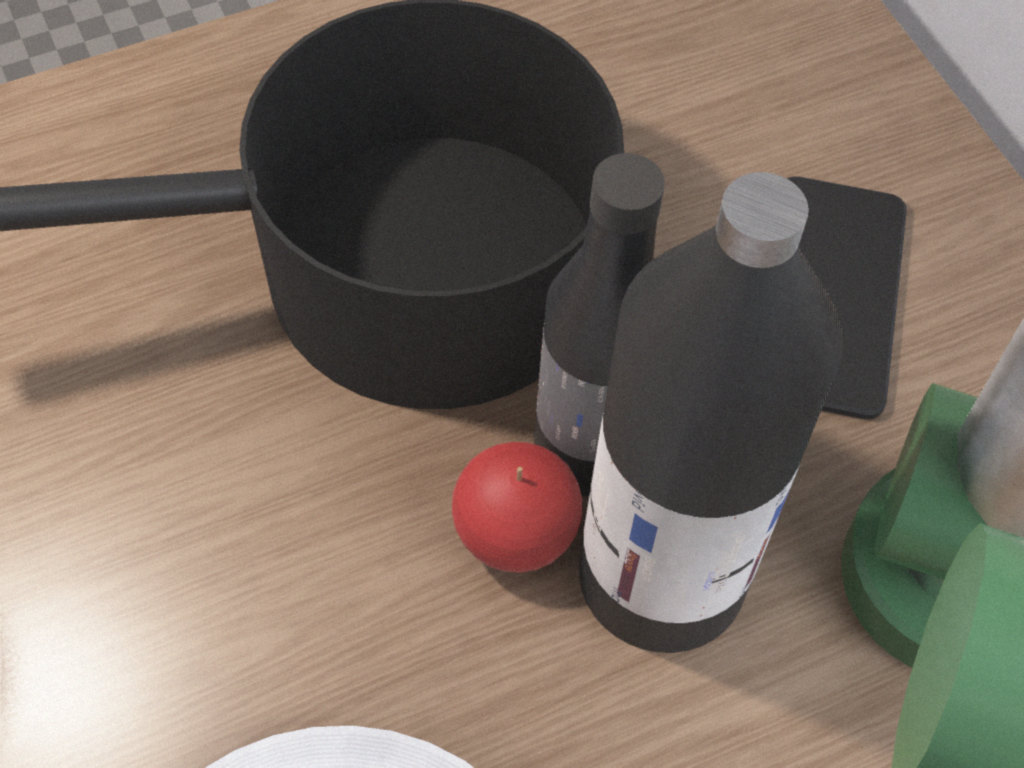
Pixel <316, 350> from the bottle at <594, 309>, distance? Give it in inches.
Answer:
I'd say 8.2 inches.
What depth does the camera see the bottle at <594, 309> at? Give it in inches.
Answer:
Roughly 26.9 inches from the viewpoint.
pixel <256, 562> vs pixel <536, 1>, which is further away
Answer:
pixel <536, 1>
How much distance lies between pixel <536, 1> and pixel <866, 486>, point to point? Give it in inches.
Answer:
About 15.6 inches.
